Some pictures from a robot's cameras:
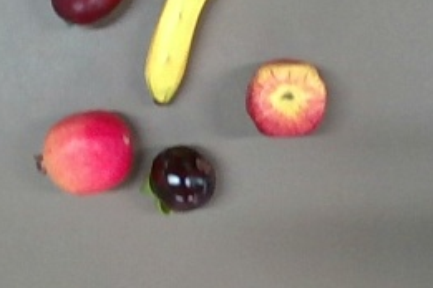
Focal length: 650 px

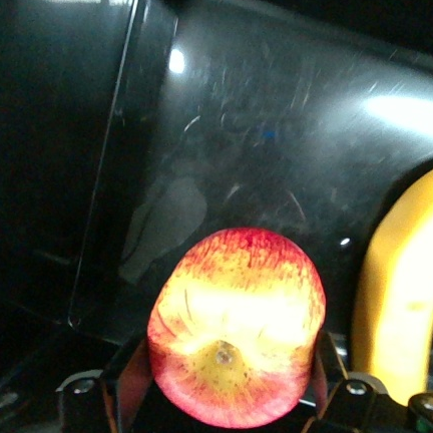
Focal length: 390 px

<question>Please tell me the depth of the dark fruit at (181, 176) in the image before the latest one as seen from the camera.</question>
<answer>55.9 centimetres</answer>
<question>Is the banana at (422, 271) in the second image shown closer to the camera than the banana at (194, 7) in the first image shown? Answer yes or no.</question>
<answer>Yes</answer>
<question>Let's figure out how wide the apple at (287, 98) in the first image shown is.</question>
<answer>6.6 centimetres</answer>
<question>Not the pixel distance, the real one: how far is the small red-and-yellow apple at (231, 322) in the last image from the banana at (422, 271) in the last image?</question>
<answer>10.6 centimetres</answer>
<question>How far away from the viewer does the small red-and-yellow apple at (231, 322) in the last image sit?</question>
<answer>13.1 centimetres</answer>
